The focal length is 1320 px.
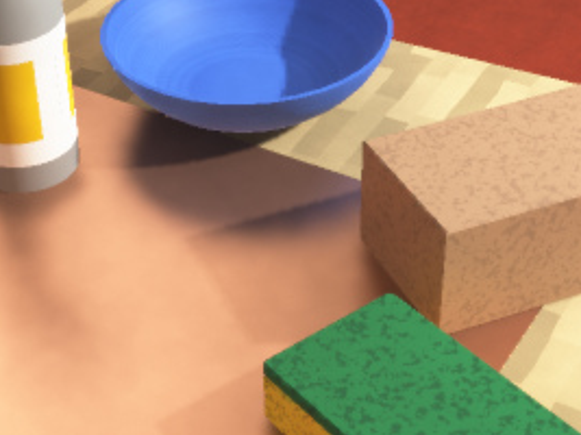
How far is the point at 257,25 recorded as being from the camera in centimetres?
73.2

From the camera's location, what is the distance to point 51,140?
0.619m

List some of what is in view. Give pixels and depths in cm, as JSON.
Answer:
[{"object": "bowl", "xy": [246, 42], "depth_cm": 72.9}]

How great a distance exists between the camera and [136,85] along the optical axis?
2.082 feet

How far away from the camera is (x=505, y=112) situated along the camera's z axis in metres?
0.584

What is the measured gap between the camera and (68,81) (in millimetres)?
618

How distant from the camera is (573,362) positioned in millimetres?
540

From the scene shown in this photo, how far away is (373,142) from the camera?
566mm

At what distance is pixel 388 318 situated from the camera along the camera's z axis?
516mm
